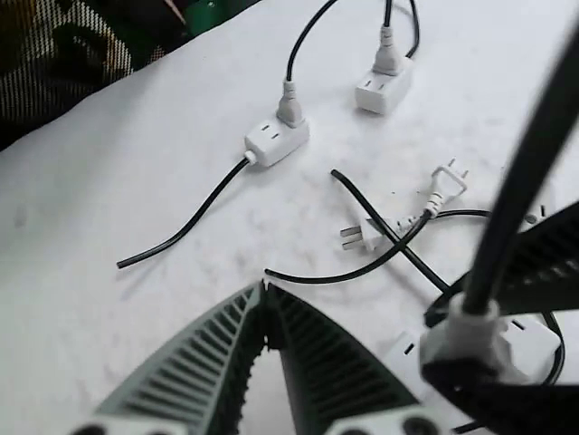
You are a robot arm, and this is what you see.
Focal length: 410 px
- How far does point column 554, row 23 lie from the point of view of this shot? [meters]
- The depth is 0.331 m.
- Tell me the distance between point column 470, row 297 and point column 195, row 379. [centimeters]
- roughly 5.9 cm
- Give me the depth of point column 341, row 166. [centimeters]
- I'd estimate 31.3 cm.
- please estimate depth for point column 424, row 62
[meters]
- The camera is 0.345 m from point column 424, row 62.
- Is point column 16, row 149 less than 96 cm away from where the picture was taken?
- yes
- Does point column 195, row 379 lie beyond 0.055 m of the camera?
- yes
